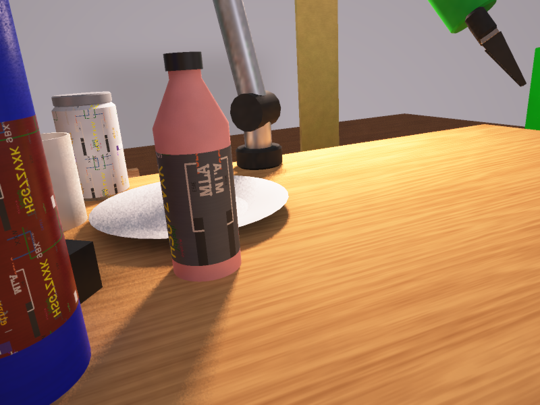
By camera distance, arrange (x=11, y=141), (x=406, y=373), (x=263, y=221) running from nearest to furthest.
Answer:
(x=11, y=141) → (x=406, y=373) → (x=263, y=221)

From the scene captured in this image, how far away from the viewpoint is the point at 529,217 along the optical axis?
44.8 cm

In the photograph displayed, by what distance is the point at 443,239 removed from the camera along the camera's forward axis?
406 millimetres

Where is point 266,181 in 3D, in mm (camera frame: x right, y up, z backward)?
(-4, 30, -587)

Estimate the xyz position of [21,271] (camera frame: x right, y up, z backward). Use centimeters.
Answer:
(-12.6, -3.5, -20.9)

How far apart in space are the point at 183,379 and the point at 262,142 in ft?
1.736

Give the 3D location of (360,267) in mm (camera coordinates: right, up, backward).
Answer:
(80, -57, -362)

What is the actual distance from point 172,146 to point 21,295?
15.1cm

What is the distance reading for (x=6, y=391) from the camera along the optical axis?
0.215 metres

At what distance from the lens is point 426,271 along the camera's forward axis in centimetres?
34.9

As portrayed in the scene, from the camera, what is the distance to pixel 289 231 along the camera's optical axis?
45.0cm

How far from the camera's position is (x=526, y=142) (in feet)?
2.641

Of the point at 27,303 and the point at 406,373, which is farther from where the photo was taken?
the point at 406,373

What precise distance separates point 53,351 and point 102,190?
1.327 ft

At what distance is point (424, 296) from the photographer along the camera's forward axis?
1.024ft

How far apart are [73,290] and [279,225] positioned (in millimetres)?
256

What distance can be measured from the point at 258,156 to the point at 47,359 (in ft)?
1.730

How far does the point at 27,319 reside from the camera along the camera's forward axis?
0.215m

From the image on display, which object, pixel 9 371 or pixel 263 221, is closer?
pixel 9 371

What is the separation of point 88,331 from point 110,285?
66mm

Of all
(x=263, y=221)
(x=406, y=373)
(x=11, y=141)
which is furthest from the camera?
(x=263, y=221)

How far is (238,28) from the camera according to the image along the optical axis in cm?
68.2
